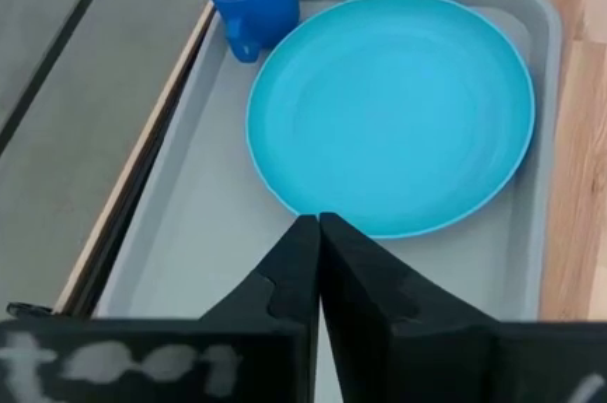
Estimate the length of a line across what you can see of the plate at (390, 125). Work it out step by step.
Physical size: about 25.8 cm
Edges: (260, 72), (525, 153)
Size in the image = sqrt((525 - 260)^2 + (153 - 72)^2) = 277 px
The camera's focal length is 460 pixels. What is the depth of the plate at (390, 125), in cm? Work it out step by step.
Depth = focal length * physical size / size in the image = 460 * 25.8 / 277 = 42.8 cm
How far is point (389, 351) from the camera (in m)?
0.06
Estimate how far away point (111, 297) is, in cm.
42.0
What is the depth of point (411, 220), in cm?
38.2
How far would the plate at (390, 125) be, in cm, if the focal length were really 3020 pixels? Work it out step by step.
Depth = focal length * physical size / size in the image = 3020 * 25.8 / 277 = 281.3 cm
